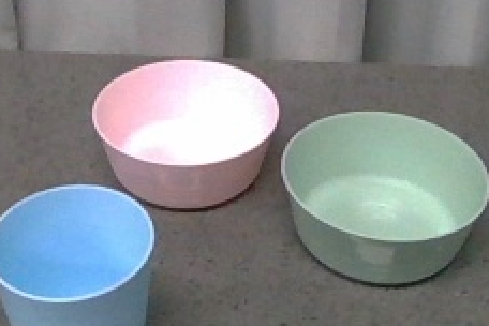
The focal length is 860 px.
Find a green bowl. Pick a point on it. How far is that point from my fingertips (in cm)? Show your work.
Where the fingertips would meet: pixel (267, 255), depth ≈ 10.0 cm
Green bowl: pixel (387, 191), depth ≈ 54.7 cm
Ahead = object depth - fingertip depth = 54.7 - 10.0 = 44.7 cm
Right of the fingertips ≈ 11.1 cm
Down from the fingertips ≈ 6.0 cm
Straight-line distance = √(ahead² + right² + down²) = √(44.7² + 11.1² + 6.0²) = 46.4 cm
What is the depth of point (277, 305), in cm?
47.0
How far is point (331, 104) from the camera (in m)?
0.65
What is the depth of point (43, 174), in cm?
57.3
